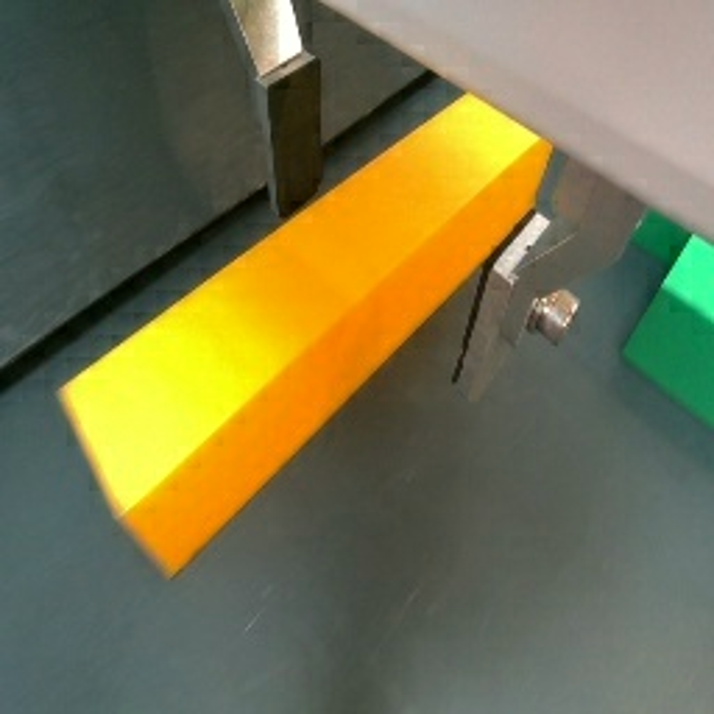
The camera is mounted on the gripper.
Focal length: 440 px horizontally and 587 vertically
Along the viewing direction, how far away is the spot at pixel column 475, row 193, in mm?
It's 160 millimeters away.
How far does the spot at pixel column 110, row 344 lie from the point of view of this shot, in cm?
That's 17.1 centimeters.
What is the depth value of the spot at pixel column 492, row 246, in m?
0.197 meters, roughly.
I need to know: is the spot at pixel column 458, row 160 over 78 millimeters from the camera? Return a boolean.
true
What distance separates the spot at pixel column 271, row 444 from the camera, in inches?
Somewhere near 5.3 inches.
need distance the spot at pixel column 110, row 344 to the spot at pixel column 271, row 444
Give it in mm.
82 millimeters or so.
